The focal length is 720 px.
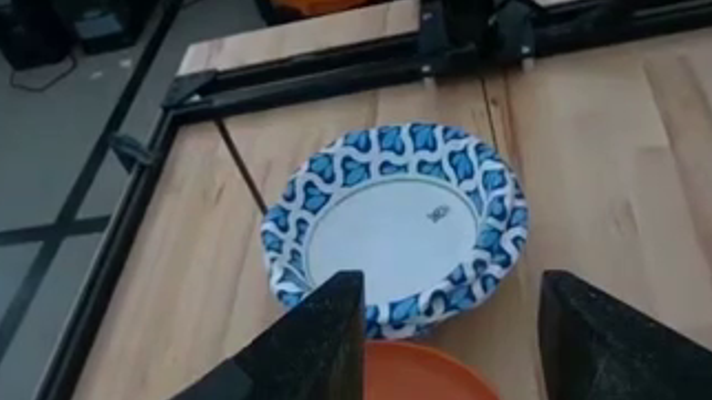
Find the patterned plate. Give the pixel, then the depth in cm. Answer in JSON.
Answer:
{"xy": [394, 219], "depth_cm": 55.2}

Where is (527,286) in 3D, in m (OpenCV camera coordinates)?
(0.136, 0.068, 0.561)

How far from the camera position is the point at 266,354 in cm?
7.7

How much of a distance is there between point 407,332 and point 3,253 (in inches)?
86.49

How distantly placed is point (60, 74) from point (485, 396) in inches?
122.75

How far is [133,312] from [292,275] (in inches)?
9.05

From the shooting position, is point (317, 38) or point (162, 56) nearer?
point (317, 38)

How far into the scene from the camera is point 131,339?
65.0 centimetres

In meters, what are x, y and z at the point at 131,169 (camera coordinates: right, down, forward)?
(-0.257, -0.036, 0.839)

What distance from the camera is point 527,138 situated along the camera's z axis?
685 mm

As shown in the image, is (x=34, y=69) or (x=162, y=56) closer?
(x=162, y=56)

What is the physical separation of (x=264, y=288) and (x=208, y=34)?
2486 mm

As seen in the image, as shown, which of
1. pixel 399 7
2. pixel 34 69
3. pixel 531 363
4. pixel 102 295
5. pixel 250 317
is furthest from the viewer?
pixel 34 69

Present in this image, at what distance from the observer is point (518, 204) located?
486 millimetres

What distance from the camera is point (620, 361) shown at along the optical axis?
7.5 centimetres

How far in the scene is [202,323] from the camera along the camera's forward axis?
63.8cm

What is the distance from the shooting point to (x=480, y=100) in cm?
74.7

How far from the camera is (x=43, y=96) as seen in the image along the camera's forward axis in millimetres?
3045
